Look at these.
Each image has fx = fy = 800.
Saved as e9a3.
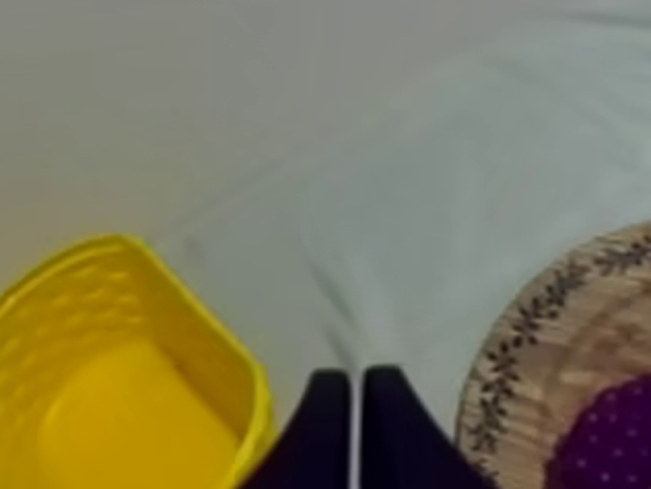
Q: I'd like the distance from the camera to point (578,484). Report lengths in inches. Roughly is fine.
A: 17
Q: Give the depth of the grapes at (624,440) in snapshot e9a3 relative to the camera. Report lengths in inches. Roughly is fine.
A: 17
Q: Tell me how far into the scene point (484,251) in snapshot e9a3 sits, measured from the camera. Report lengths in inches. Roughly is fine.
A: 24
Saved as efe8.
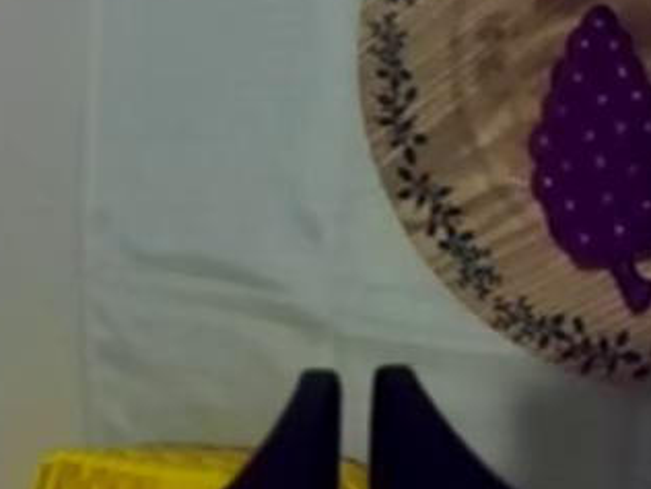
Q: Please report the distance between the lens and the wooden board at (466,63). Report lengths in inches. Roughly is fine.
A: 16
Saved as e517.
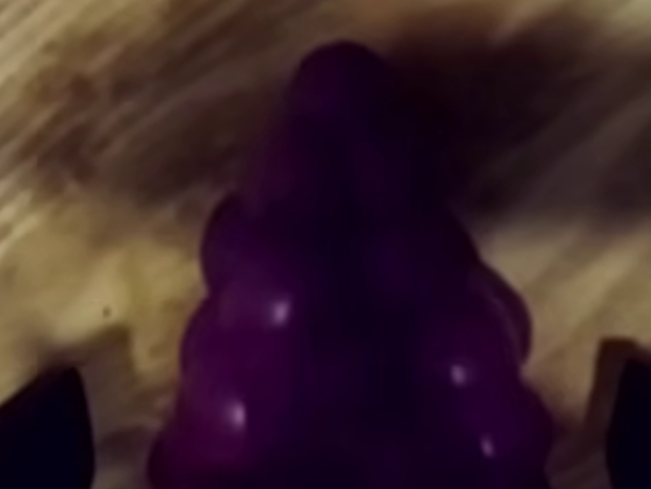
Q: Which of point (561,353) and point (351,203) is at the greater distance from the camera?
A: point (561,353)
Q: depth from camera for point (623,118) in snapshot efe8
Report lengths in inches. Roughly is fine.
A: 13
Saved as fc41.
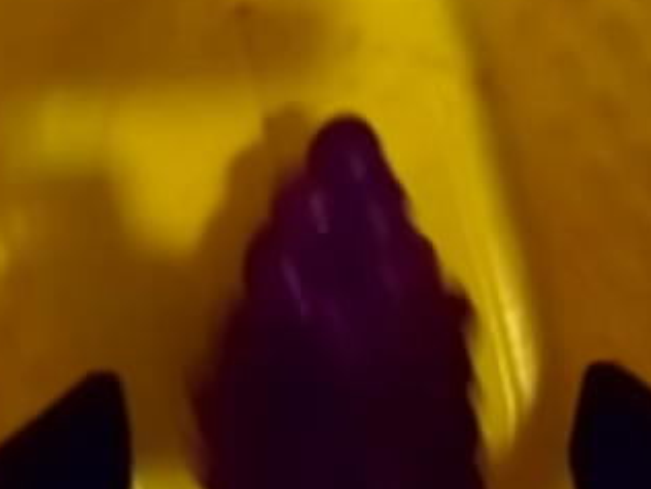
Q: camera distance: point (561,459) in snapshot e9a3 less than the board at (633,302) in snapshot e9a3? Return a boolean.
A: True
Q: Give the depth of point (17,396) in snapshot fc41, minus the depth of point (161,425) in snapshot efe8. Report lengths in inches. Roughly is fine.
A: -14
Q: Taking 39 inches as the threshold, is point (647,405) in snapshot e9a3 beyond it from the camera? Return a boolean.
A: False
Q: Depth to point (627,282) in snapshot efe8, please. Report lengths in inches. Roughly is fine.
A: 14
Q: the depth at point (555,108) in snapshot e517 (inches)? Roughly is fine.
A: 6
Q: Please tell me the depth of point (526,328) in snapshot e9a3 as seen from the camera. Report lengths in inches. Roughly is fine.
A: 21
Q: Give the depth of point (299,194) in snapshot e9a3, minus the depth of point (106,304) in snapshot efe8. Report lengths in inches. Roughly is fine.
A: 4
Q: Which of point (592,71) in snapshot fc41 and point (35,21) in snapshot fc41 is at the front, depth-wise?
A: point (592,71) in snapshot fc41
